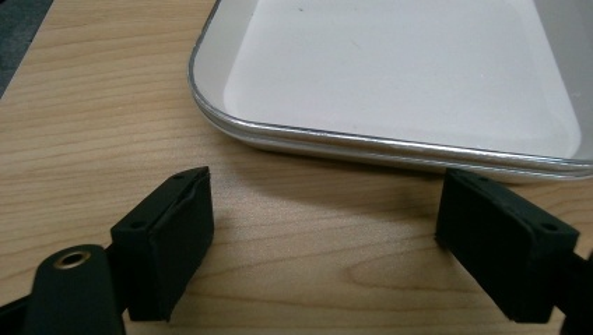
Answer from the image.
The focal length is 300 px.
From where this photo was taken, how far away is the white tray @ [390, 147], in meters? It's about 0.093 meters away.
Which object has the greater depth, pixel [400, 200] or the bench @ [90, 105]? Farther: the bench @ [90, 105]
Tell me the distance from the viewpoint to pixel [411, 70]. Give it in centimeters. Around 13.1 centimeters.
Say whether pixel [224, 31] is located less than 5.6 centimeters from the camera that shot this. no
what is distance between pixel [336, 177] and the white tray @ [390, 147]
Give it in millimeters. Estimated: 27 millimeters.
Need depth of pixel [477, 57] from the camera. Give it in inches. Estimated at 5.3 inches.
